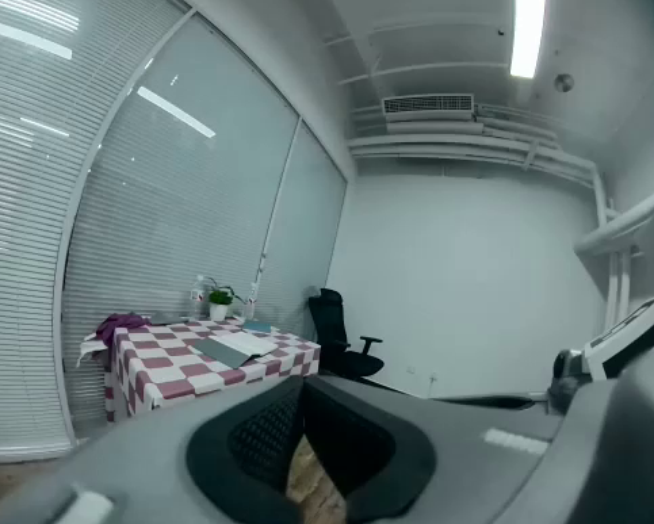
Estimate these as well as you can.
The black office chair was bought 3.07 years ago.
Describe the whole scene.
This is a room with pale walls, exposed pipes near the ceiling and tall glass panels with blinds along the left. A table with a checkered cloth holds a potted plant, a bottle and some flat items, with a black chair beside it. A grey surface and dark gripper parts fill the foreground.

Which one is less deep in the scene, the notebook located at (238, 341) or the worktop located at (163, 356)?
worktop

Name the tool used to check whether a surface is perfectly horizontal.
A spirit level

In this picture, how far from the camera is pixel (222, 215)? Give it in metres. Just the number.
1.06

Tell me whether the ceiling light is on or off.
The ceiling light is on.

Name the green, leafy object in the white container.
It is a potted plant.

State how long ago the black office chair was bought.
3.07 years ago

